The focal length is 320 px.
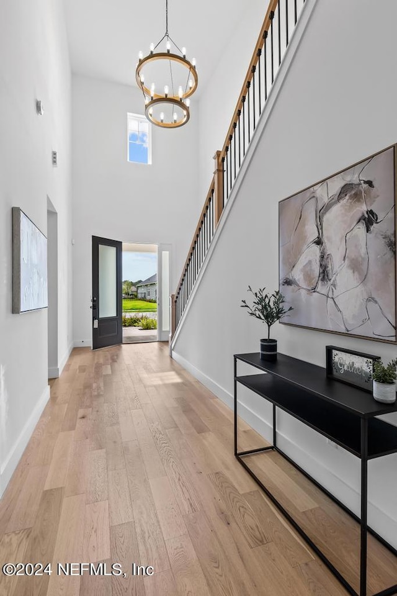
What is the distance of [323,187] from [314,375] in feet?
3.83

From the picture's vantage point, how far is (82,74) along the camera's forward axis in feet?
22.5

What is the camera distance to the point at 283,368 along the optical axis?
2.03 meters

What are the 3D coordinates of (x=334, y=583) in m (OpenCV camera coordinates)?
(0.60, 1.26, 1.40)

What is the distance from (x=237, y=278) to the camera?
3.23 metres

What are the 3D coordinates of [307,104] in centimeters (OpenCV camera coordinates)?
(75, -132, 217)

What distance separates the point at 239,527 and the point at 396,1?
9.12 ft

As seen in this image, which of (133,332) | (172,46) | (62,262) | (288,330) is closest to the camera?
(288,330)

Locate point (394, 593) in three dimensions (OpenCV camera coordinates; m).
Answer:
(0.82, 1.25, 1.34)

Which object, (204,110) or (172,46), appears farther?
(204,110)

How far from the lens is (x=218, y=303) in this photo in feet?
12.2

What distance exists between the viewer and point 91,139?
23.0ft

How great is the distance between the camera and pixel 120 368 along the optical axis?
5.11 m

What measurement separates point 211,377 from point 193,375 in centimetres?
71

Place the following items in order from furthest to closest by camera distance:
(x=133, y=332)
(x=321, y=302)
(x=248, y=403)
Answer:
1. (x=133, y=332)
2. (x=248, y=403)
3. (x=321, y=302)

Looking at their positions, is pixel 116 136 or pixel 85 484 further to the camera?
pixel 116 136

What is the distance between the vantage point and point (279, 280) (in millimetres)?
2492

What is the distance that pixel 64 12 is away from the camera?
534cm

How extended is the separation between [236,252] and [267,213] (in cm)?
66

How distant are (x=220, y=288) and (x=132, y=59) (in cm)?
574

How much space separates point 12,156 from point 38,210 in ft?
3.13

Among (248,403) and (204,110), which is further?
(204,110)

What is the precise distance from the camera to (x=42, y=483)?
6.93ft
